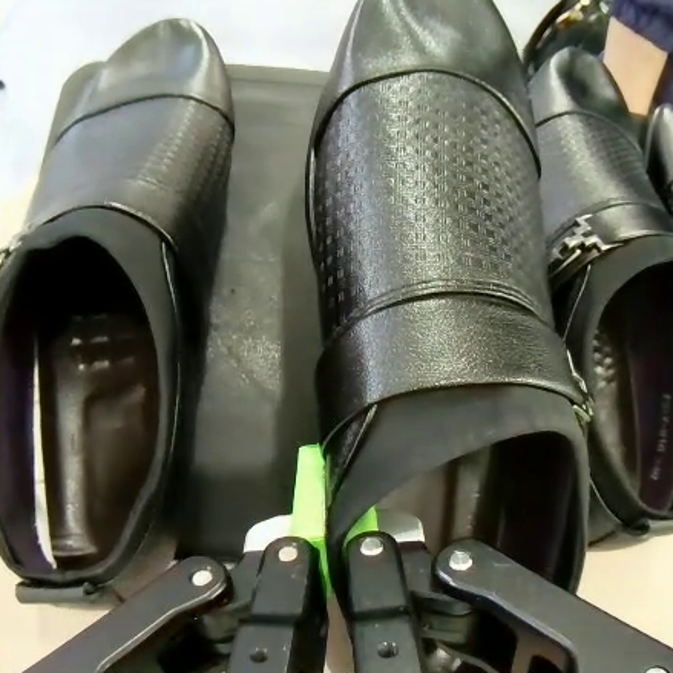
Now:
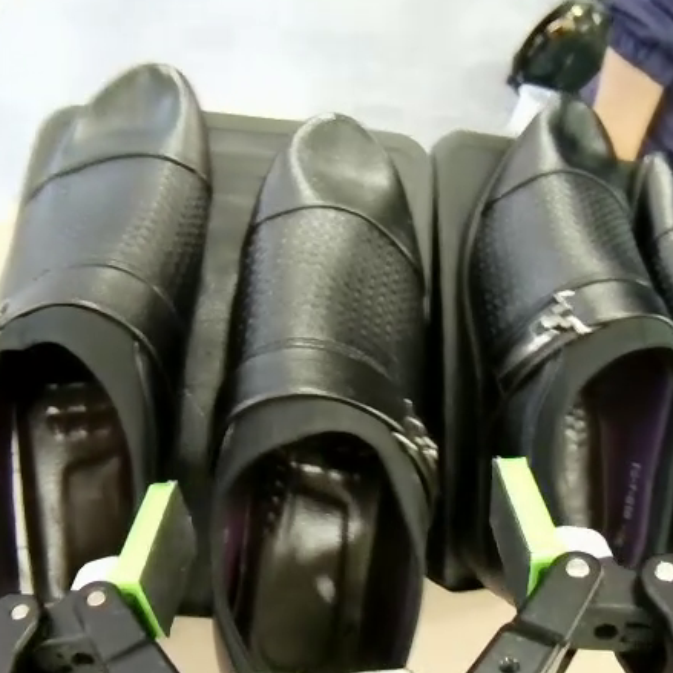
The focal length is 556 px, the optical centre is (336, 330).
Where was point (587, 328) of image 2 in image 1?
[609, 246]
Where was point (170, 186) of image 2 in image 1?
[195, 119]
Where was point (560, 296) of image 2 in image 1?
[581, 219]
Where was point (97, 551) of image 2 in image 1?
[119, 481]
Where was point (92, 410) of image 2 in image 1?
[116, 340]
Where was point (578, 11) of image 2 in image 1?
[586, 1]
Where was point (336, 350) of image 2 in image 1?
moved
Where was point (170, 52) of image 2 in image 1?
hidden
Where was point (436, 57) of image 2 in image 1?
hidden
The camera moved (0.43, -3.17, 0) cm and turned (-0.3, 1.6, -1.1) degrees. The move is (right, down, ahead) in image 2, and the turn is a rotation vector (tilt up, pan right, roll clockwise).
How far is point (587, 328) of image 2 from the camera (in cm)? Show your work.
In image 1: (609, 246)
Lens distortion: too large to triangulate
Estimated depth ≈ 20.0 cm
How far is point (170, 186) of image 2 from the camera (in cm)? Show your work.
In image 1: (195, 119)
Lens distortion: too large to triangulate
Estimated depth ≈ 21.9 cm
